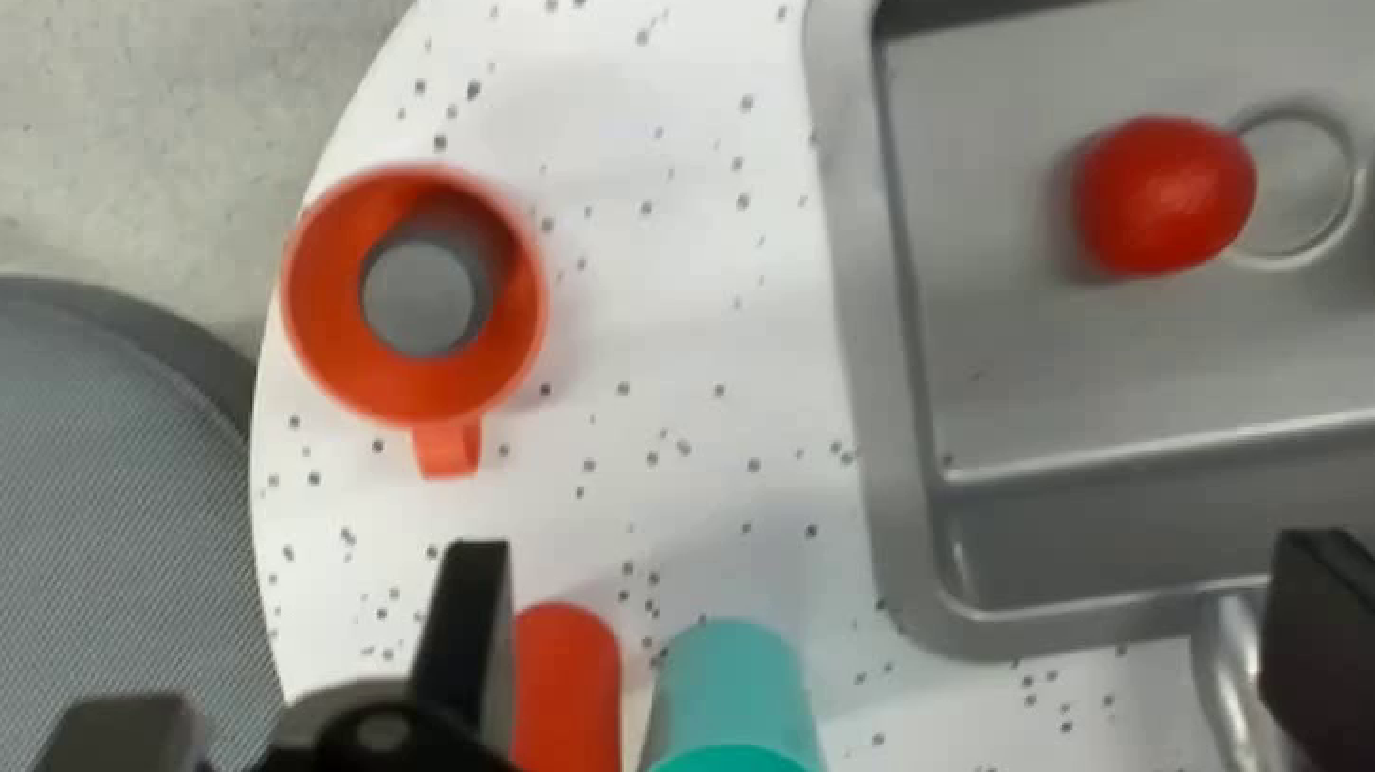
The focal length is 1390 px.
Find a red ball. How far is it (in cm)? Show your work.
Pixel: (1165, 198)
Opposite edges: (1070, 197), (1256, 197)
Apparent size = 1256 − 1070 = 186 px
Actual size ≈ 4.4 cm
Distance from the camera = focal length × actual size ÷ apparent size = 1390 × 4.4 ÷ 186 = 32.9 cm
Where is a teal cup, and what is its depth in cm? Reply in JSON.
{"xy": [738, 700], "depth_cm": 31.1}
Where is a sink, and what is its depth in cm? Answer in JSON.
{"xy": [860, 219], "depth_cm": 31.3}
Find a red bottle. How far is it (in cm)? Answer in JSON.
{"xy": [566, 691], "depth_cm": 32.3}
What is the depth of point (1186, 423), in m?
0.390
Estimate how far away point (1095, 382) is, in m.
0.387
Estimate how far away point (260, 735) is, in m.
0.482
